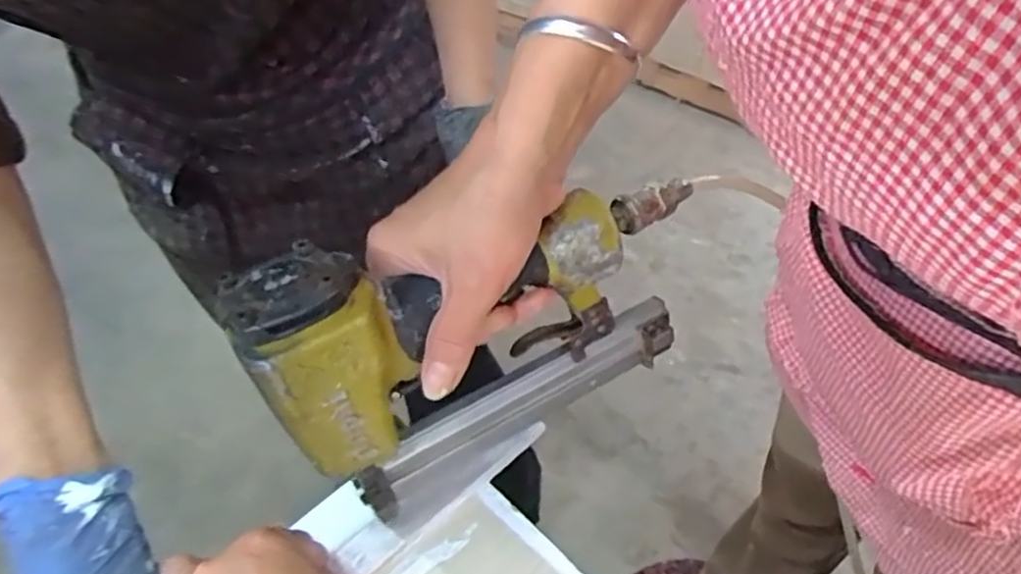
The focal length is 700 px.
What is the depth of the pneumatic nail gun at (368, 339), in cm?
37.7
